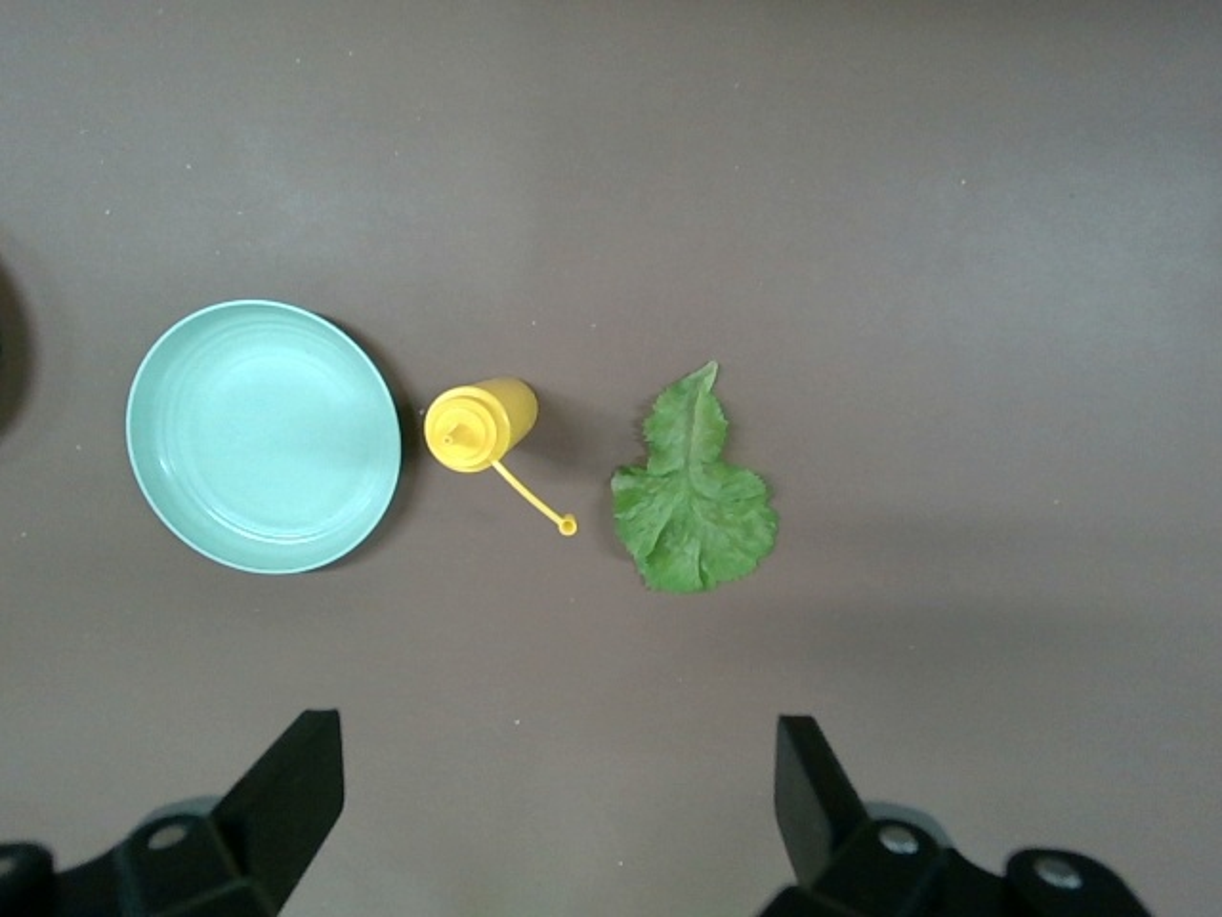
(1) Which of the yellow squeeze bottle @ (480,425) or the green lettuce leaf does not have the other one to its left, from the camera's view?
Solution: the yellow squeeze bottle
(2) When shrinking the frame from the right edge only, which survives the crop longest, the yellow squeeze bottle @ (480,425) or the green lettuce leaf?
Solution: the yellow squeeze bottle
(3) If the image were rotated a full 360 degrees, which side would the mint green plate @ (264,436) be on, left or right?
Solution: left
